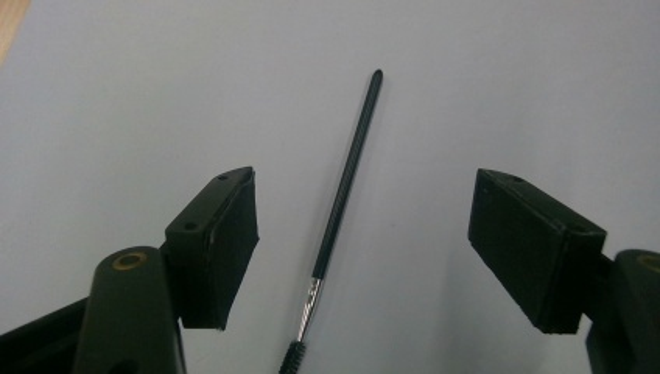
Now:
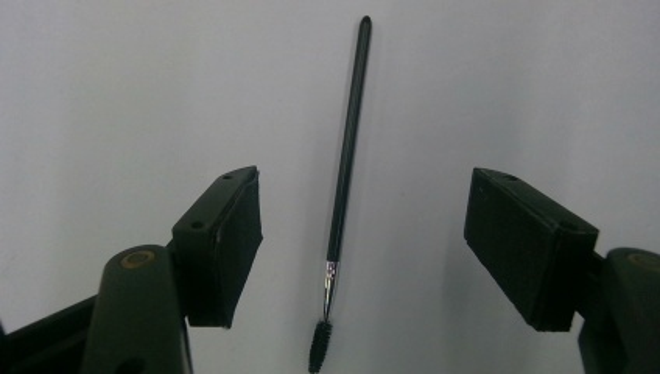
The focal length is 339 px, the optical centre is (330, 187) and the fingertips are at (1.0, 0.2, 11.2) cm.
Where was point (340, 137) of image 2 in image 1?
[342, 162]
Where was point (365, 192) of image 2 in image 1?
[358, 215]
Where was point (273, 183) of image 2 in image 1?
[271, 199]
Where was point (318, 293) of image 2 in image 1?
[299, 311]
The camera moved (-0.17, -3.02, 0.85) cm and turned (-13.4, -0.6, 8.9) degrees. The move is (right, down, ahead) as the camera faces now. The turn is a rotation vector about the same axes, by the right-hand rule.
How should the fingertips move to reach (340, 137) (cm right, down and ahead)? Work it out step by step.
Match in image 1: (342, 162)
Lens distortion: small
Corrected for the turn = (342, 162) rotated by (13.4, 0.6, -8.9) degrees = (336, 78)
Parallax in y = 78 - 137 = -59 px
Pixels from centre = 78 - 187 = -109 px
Depth = (focal length × move down - pixels from centre × move ahead) / parallax = (339 × (-3.02) - (-109) × 0.85) / (-59) = (-1023.78 - (-92.65)) / (-59) = -931.13 / (-59) = 15.8 cm
Right of the camera = (x - centre x) × depth / focal length = (340 - 330) × 15.8 / 339 = 0.5 cm
Down from the camera = (y - centre y) × depth / focal length = (137 - 187) × 15.8 / 339 = -2.3 cm
Offset = (right, down, depth) - fingertips = (0.5, -2.3, 15.8) - (1.0, 0.2, 11.2) = (-0.5, -2.5, 4.6) cm
Would closing now pinch that exact spot? no
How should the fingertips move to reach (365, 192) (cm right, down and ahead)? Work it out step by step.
Match in image 1: (358, 215)
Lens distortion: small
Corrected for the turn = (358, 215) rotated by (13.4, 0.6, -8.9) degrees = (360, 131)
Parallax in y = 131 - 192 = -61 px
Pixels from centre = 131 - 187 = -56 px
Depth = (focal length × move down - pixels from centre × move ahead) / parallax = (339 × (-3.02) - (-56) × 0.85) / (-61) = (-1023.78 - (-47.6)) / (-61) = -976.18 / (-61) = 16.0 cm
Right of the camera = (x - centre x) × depth / focal length = (365 - 330) × 16.0 / 339 = 1.7 cm
Down from the camera = (y - centre y) × depth / focal length = (192 - 187) × 16.0 / 339 = 0.2 cm
Offset = (right, down, depth) - fingertips = (1.7, 0.2, 16.0) - (1.0, 0.2, 11.2) = (0.7, 0.0, 4.8) cm
Would closing now pinch that exact spot? no
